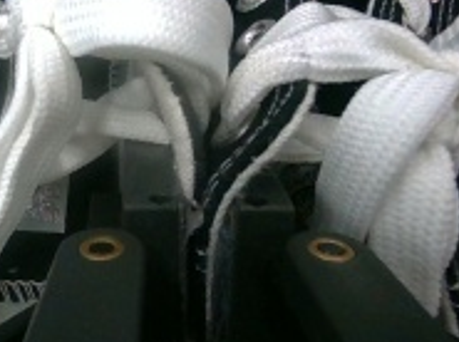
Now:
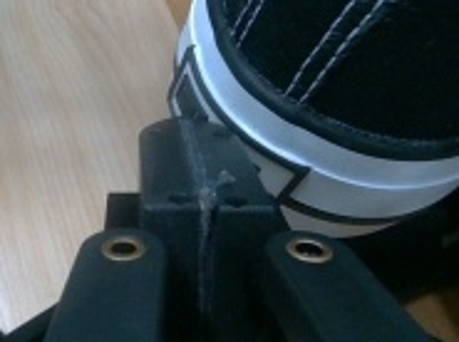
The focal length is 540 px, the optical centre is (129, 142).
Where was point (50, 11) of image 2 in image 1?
out of view
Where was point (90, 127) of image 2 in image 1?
hidden
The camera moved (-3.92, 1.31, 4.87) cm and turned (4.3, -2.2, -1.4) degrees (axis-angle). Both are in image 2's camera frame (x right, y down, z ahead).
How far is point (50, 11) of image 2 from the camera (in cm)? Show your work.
Same point in image 1: out of view, so can't triangulate
Depth by eye ≈ 41.7 cm
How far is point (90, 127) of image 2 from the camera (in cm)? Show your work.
Same point in image 1: hidden, so can't triangulate
Depth by eye ≈ 36.3 cm
